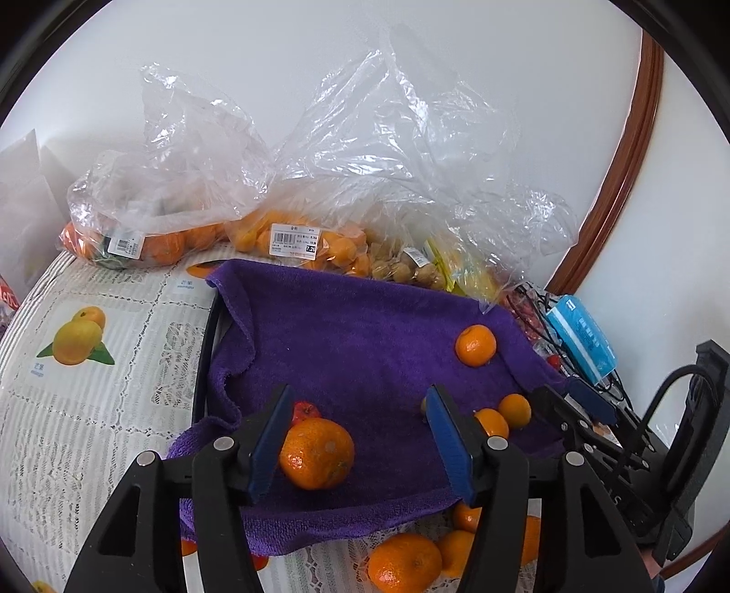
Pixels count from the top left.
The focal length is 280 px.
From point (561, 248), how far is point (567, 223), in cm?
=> about 4.5cm
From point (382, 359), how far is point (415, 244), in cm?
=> about 17.0cm
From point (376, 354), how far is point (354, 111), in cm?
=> about 20.1cm
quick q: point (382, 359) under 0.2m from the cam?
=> no
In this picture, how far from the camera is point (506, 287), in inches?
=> about 10.6in
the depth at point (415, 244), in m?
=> about 0.343m
